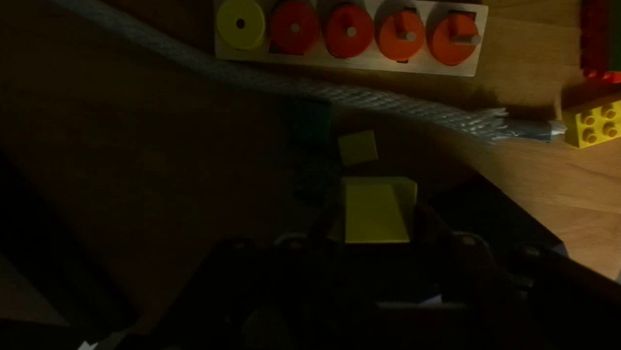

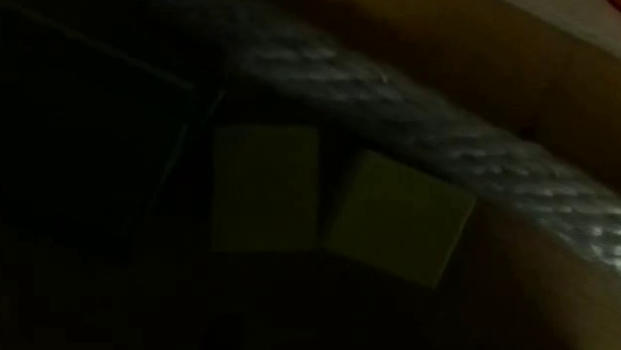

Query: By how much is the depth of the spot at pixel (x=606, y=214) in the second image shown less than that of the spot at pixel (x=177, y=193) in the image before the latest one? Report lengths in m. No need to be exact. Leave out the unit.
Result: 0.16
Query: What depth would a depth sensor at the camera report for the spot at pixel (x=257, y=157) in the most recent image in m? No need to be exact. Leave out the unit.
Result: 0.18
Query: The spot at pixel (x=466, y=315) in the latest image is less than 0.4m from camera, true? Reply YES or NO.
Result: YES.
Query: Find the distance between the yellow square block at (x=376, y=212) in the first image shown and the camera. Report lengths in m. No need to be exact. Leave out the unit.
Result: 0.16
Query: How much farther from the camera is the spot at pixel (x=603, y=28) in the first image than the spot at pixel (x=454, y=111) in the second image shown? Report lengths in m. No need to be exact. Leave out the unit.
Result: 0.09
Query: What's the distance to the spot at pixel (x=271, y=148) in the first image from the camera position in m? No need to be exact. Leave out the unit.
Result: 0.33
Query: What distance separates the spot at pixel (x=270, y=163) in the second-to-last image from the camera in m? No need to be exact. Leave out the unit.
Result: 0.34
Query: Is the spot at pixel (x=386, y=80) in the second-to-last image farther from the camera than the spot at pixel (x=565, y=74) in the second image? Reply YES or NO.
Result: YES.
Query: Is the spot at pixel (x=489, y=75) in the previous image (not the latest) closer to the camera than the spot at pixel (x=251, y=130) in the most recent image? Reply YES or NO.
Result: NO.
